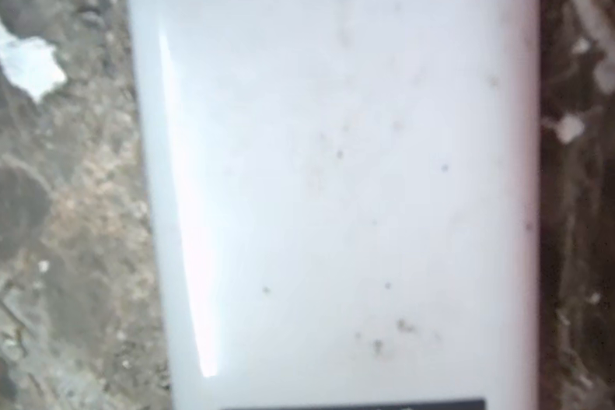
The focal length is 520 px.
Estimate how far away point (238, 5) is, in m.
0.065
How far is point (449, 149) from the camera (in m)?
0.067
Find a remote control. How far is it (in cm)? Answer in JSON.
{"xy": [337, 144], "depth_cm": 6.7}
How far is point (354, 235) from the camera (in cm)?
6.9
